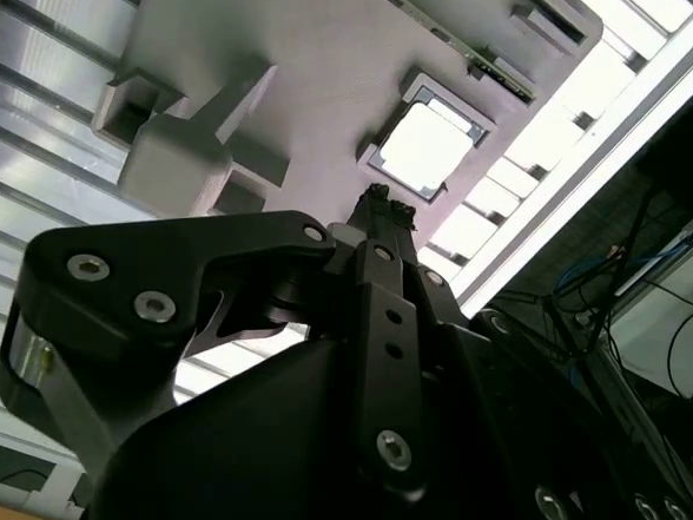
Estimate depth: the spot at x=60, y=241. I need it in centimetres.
Approx. 7.6 centimetres.

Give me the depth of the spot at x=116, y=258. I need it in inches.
Approx. 3.1 inches.

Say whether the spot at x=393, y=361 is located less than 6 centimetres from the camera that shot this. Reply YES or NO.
NO.

